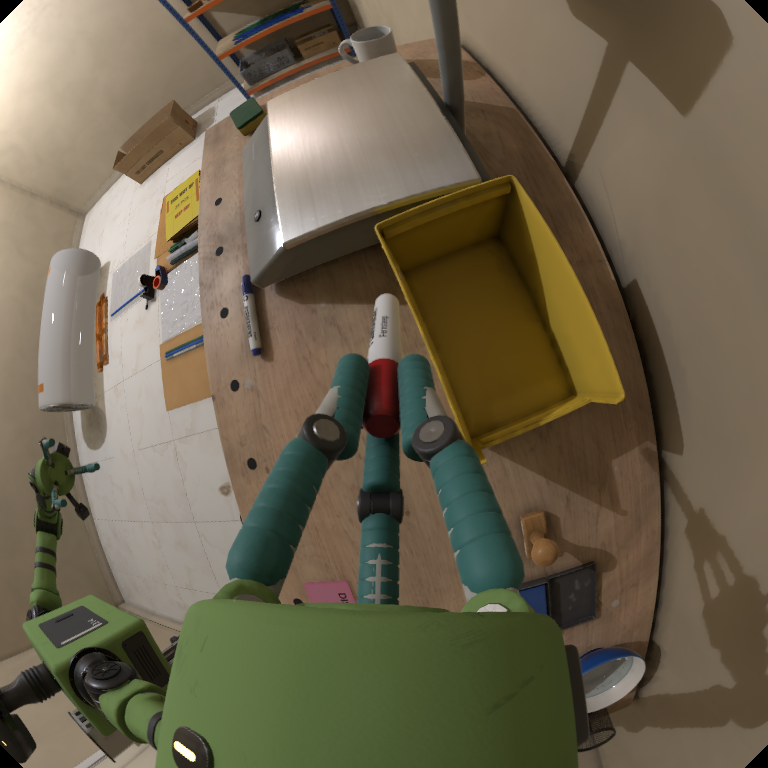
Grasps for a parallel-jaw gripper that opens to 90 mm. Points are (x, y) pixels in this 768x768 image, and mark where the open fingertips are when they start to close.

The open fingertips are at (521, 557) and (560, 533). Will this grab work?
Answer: Yes

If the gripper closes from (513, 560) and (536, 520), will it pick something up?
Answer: No

